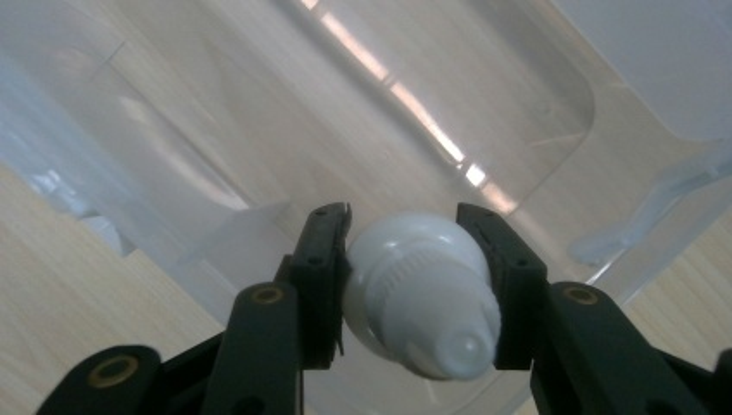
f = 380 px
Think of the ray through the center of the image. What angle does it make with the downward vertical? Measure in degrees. ~6°
